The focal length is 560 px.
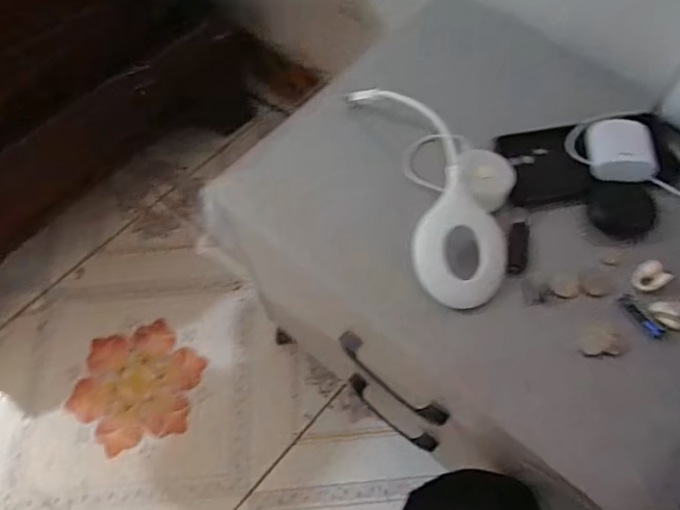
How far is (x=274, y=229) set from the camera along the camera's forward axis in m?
0.536

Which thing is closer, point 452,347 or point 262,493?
point 452,347

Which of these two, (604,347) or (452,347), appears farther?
(452,347)

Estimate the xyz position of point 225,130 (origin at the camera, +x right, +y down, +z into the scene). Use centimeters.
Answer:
(-23.3, -25.6, 116.4)

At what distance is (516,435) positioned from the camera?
54.9 cm

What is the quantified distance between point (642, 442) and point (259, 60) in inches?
37.06

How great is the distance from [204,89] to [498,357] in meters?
0.815

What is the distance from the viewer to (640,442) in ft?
1.437

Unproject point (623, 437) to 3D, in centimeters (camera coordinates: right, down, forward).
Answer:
(23.5, 15.1, 44.5)

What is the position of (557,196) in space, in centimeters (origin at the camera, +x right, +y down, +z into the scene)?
(19.6, -5.3, 49.1)

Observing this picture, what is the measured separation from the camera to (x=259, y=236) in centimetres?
54.8

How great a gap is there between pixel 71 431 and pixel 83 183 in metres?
0.414

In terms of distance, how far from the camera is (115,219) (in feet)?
3.448

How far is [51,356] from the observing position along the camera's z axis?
0.942 meters

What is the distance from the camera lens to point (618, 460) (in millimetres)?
451

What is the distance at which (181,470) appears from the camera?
0.843m

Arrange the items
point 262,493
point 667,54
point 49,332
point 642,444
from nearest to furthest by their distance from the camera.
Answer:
point 642,444 < point 667,54 < point 262,493 < point 49,332

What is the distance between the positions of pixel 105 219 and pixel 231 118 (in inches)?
12.41

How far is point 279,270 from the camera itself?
558 millimetres

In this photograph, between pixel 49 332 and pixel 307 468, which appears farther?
pixel 49 332

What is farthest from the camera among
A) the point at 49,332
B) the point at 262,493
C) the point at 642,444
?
the point at 49,332

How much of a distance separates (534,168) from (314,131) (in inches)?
8.62

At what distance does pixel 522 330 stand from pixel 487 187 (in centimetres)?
13.9
